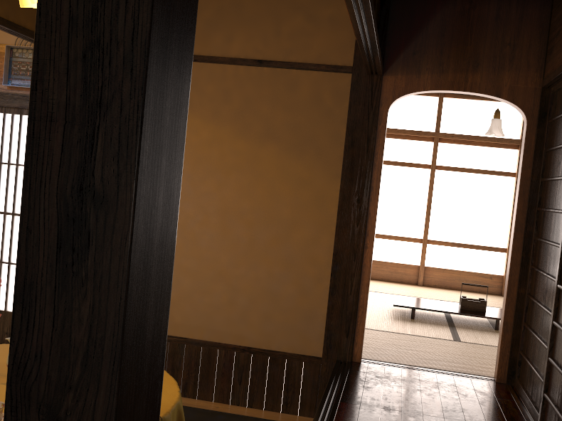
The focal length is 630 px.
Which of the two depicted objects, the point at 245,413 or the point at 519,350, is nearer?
the point at 519,350

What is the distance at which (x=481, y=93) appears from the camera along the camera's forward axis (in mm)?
4200

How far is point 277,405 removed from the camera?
451 cm

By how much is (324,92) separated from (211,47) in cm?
88

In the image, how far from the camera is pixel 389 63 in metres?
4.31

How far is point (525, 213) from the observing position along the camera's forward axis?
4164 millimetres

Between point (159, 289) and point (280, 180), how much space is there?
387 centimetres

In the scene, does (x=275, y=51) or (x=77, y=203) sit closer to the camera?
(x=77, y=203)

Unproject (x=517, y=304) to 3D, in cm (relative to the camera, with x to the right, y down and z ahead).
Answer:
(159, 63, 418)

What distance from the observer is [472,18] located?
420cm

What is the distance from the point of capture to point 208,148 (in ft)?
15.0

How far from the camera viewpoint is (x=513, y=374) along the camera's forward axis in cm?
420

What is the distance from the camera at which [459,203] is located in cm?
1243

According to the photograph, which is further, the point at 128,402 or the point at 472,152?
the point at 472,152

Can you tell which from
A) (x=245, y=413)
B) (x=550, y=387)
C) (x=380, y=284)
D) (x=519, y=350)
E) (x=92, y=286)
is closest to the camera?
(x=92, y=286)

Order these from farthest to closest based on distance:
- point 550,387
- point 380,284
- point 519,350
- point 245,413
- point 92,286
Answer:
point 380,284
point 245,413
point 519,350
point 550,387
point 92,286

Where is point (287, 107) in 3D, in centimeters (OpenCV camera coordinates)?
(4, -72, 445)

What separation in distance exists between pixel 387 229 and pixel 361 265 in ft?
27.4

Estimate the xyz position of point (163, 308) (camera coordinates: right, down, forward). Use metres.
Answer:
(-0.12, 0.10, 0.63)

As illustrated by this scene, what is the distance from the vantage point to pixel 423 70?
4269 mm

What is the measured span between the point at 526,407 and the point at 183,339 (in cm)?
238

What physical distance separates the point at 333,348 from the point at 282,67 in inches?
79.2

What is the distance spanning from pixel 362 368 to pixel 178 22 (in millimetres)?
3952
